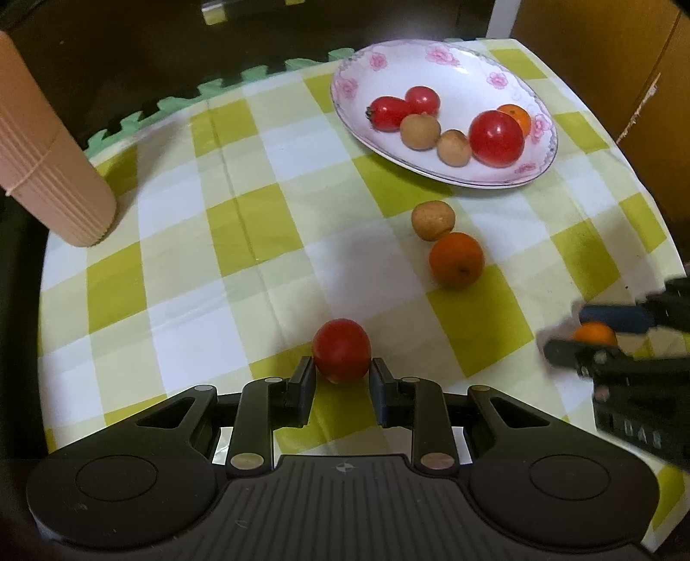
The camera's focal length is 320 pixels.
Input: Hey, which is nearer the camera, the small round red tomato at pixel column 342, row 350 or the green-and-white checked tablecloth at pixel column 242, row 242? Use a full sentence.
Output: Between the green-and-white checked tablecloth at pixel column 242, row 242 and the small round red tomato at pixel column 342, row 350, the nearer to the camera turns out to be the small round red tomato.
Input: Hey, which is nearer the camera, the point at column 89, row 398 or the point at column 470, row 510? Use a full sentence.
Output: Between the point at column 470, row 510 and the point at column 89, row 398, the nearer to the camera turns out to be the point at column 470, row 510.
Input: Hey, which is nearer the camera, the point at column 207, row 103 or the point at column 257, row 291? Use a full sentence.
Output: Between the point at column 257, row 291 and the point at column 207, row 103, the nearer to the camera turns out to be the point at column 257, row 291.
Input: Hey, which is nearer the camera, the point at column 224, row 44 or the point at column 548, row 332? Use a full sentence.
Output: Between the point at column 548, row 332 and the point at column 224, row 44, the nearer to the camera turns out to be the point at column 548, row 332.
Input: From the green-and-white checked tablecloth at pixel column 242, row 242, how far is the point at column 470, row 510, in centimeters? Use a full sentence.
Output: The distance separating the green-and-white checked tablecloth at pixel column 242, row 242 and the point at column 470, row 510 is roughly 19.5 cm.
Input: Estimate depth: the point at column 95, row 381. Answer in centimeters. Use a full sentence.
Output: Measured from the camera, the point at column 95, row 381 is 16.5 cm away.
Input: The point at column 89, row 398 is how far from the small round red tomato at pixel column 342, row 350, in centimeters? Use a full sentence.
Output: The small round red tomato at pixel column 342, row 350 and the point at column 89, row 398 are 18.0 cm apart.
